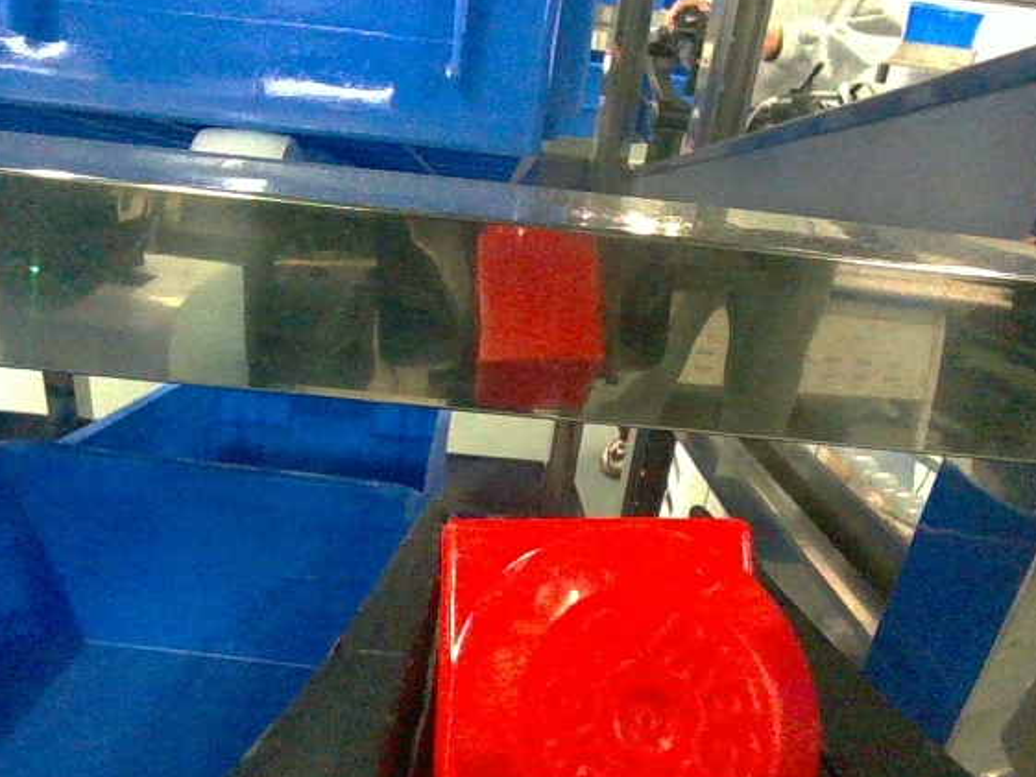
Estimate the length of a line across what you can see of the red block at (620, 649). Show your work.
Real size ≈ 3.2 cm
Endpoints: (436, 649), (802, 649)
Apparent size = 802 - 436 = 366 px
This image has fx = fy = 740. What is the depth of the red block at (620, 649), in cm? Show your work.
Depth = focal length · real size / apparent size = 740 · 3.2 / 366 = 6.5 cm
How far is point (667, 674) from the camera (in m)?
0.062
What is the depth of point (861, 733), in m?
0.062
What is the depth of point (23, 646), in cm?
55.8
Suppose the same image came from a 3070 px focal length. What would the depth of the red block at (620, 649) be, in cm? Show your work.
Depth = focal length · real size / apparent size = 3070 · 3.2 / 366 = 26.8 cm
